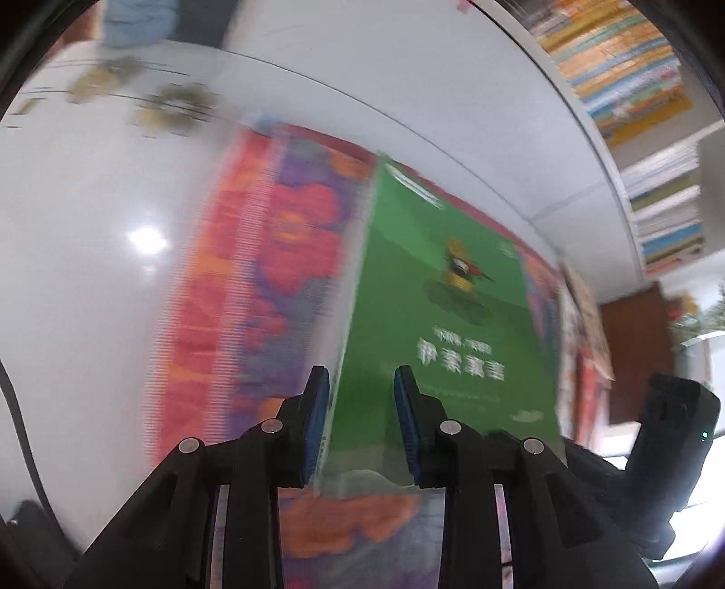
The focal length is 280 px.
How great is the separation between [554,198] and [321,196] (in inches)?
14.36

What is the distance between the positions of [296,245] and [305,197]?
3.6 cm

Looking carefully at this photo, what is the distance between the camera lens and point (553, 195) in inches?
12.65

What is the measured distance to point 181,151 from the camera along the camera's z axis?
135mm

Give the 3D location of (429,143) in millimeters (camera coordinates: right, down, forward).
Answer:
(85, -191, 291)

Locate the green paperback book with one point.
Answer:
[449,325]

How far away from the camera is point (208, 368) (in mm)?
111

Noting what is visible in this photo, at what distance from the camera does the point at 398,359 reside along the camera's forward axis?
0.442 ft

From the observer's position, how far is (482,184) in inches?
13.14

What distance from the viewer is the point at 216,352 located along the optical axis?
4.51 inches

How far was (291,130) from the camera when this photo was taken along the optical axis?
178 millimetres

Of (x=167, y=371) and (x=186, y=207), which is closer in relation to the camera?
(x=167, y=371)

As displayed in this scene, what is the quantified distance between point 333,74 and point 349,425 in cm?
30.9

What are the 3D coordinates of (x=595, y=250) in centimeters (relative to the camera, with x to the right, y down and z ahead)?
(47.5, -10.3, 40.7)

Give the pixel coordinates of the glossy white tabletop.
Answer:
[91, 253]

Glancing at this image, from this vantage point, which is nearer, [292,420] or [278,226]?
[292,420]

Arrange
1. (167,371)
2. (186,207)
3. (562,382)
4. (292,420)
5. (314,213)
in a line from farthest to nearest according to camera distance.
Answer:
(562,382)
(314,213)
(186,207)
(167,371)
(292,420)

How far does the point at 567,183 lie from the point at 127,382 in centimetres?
49.7

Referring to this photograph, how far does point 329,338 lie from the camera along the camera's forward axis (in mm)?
144
